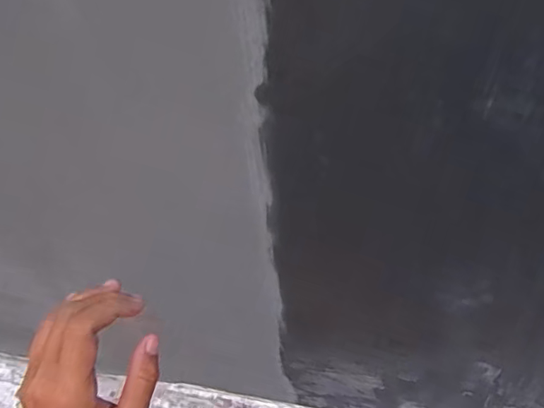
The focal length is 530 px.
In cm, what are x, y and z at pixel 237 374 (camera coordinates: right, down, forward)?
(-4.6, 24.7, 76.4)

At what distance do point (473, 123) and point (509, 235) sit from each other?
105mm

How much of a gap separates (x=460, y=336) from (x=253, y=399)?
401mm

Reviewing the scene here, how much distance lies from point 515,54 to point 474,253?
0.552ft

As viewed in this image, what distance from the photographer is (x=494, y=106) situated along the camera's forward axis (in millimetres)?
267

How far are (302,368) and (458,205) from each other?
1.168 ft

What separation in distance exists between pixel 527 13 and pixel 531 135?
7.3cm

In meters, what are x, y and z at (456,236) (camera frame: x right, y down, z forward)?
(0.131, 0.023, 0.362)

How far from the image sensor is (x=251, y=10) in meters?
0.267

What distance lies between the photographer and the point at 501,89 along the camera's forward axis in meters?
0.259

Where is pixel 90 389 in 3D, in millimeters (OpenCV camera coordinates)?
(-108, 114, 337)

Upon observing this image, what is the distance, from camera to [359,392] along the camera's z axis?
2.118 feet

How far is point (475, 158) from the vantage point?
11.76 inches

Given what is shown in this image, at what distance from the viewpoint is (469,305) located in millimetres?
418

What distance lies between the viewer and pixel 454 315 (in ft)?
1.437

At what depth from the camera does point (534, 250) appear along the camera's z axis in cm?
34.7

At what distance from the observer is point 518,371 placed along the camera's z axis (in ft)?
1.633

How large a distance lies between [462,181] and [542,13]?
11.6 cm
